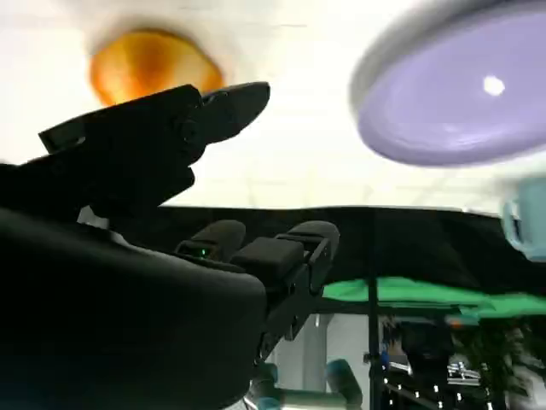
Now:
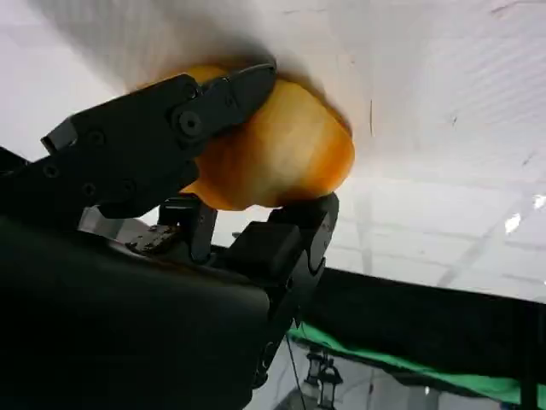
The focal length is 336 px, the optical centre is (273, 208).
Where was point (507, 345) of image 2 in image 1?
[354, 260]
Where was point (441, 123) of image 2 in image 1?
[263, 81]
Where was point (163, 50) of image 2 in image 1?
[113, 42]
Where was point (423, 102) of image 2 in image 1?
[253, 71]
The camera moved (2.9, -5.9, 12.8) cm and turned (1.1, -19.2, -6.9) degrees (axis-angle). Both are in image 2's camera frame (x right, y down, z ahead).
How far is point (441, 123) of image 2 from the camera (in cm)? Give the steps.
In image 1: (263, 81)
Lens distortion: small
With the camera's turn undone = (263, 81) rotated by (-1.1, 19.2, 6.9) degrees = (394, 88)
Shift in x = 394 - 441 = -47 px
Pixels from centre = 394 - 273 = 121 px
Depth = (focal length × move right - pixels from centre × move ahead) / shift = (336 × 2.9 - 121 × 12.8) / (-47) = (974.4 - 1548.8) / (-47) = -574.4 / (-47) = 12.2 cm
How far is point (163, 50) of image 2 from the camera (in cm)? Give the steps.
In image 1: (113, 42)
Lens distortion: small
With the camera's turn undone = (113, 42) rotated by (-1.1, 19.2, 6.9) degrees = (255, 53)
Shift in x = 255 - 163 = 92 px
Pixels from centre = 255 - 273 = -18 px
Depth = (focal length × move right - pixels from centre × move ahead) / shift = (336 × 2.9 - (-18) × 12.8) / 92 = (974.4 - (-230.4)) / 92 = 1204.8 / 92 = 13.1 cm
